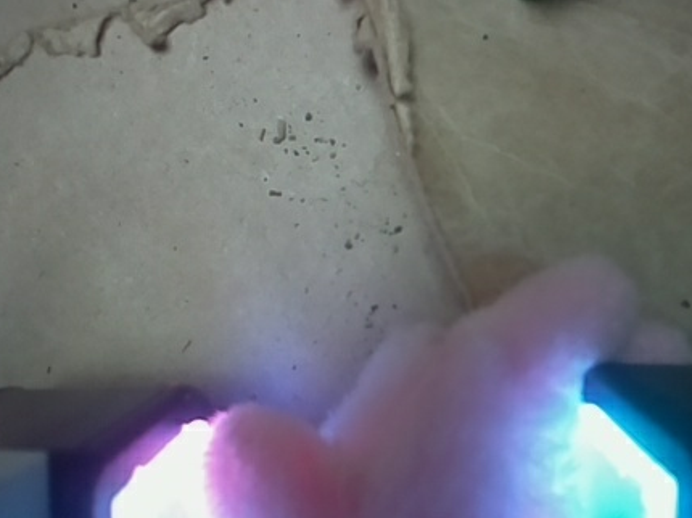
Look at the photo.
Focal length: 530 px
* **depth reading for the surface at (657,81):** 6.9 cm.
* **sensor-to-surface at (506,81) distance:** 7.0 cm.
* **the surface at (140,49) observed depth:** 7.4 cm.
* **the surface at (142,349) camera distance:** 7.4 cm.
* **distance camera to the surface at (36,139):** 7.4 cm.
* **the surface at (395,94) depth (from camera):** 7.1 cm.
